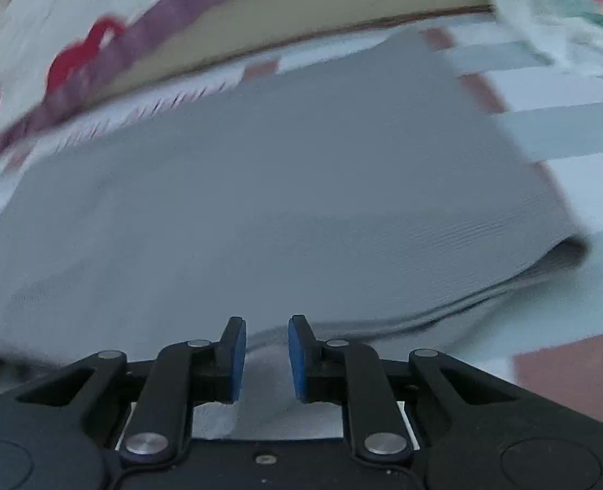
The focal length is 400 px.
The spot at pixel (59, 143) to the spot at pixel (401, 343), how far, in centimeters?
~54.0 cm.
Please report the distance between the lens and the spot at pixel (59, 143). Measure in centimeters.
~49.4 cm.
Which object, the spot at pixel (451, 140) or the spot at pixel (401, 343), has more distance to the camera?
The spot at pixel (451, 140).
